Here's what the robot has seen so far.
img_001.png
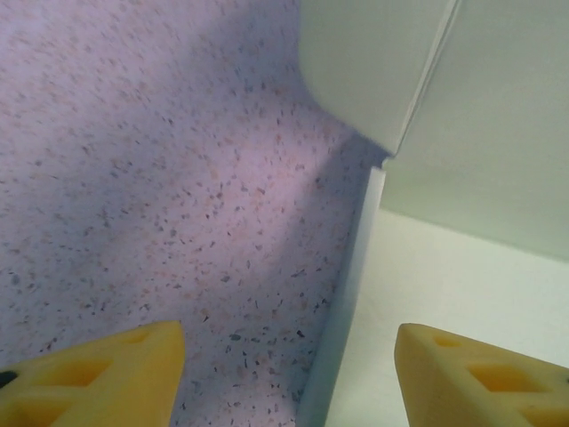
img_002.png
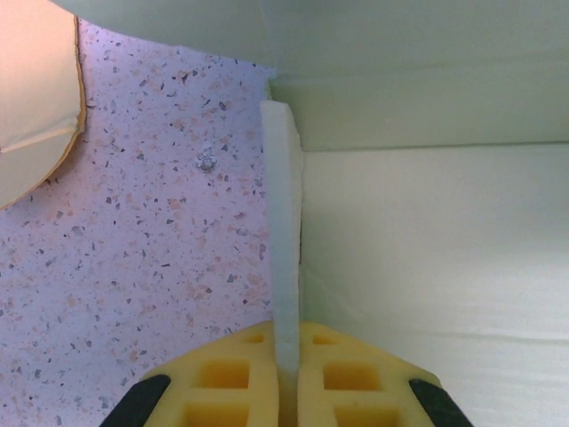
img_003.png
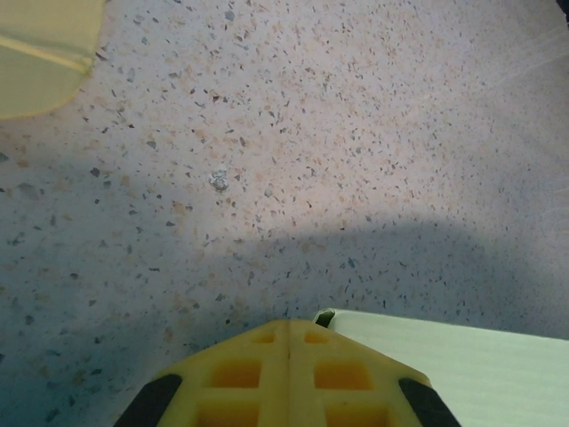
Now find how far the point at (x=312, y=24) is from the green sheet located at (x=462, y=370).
~16.8 cm

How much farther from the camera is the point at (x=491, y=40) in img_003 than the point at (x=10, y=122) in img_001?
13.9 cm

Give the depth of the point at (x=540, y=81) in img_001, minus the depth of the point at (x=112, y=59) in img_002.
-5.2 cm

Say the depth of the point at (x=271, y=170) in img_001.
~17.1 cm

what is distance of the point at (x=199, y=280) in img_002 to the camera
~11.6 cm

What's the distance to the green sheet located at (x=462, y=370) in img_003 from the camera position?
~12.8 cm

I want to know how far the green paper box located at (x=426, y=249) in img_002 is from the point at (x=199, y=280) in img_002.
~7.2 cm

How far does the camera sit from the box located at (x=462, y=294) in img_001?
~14.8 cm

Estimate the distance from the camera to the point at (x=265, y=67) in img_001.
~18.3 cm

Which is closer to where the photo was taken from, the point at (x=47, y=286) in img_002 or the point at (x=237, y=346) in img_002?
the point at (x=237, y=346) in img_002

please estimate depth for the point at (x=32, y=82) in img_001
~19.9 cm

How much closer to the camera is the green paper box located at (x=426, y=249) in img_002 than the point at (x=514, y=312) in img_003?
15.9 cm

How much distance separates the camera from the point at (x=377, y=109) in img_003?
~19.5 cm

